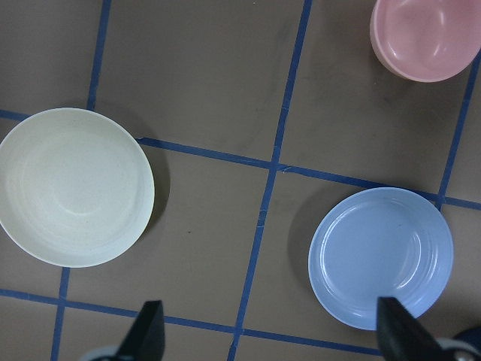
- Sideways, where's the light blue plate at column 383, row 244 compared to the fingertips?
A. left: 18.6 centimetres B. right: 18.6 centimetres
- B. right: 18.6 centimetres
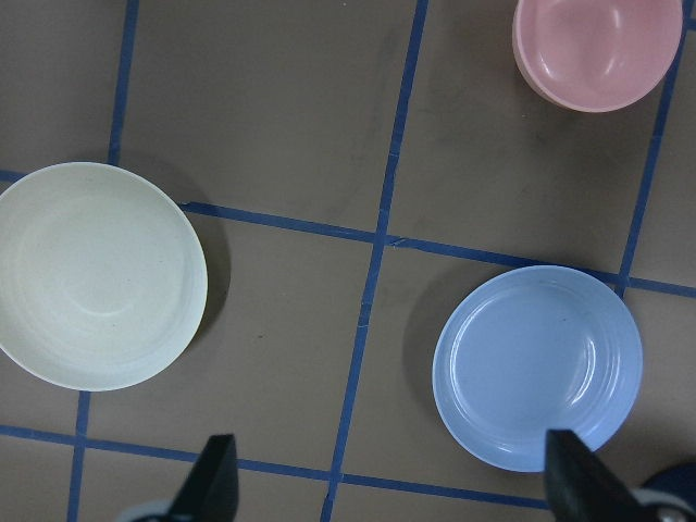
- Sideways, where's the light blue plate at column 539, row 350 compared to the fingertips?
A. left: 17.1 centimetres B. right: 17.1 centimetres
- B. right: 17.1 centimetres
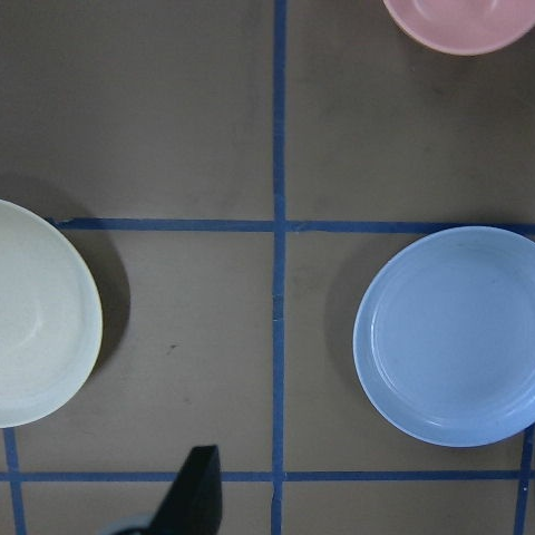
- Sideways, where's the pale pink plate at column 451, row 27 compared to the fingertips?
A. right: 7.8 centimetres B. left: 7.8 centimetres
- A. right: 7.8 centimetres
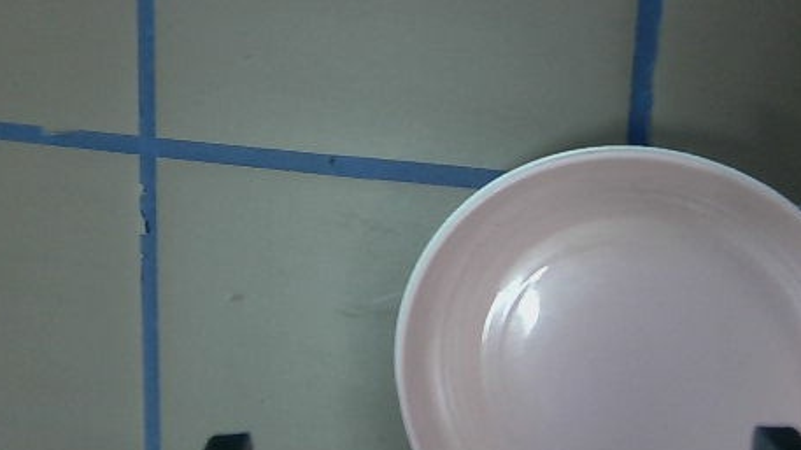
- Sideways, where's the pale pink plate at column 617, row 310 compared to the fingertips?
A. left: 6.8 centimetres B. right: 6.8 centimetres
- B. right: 6.8 centimetres
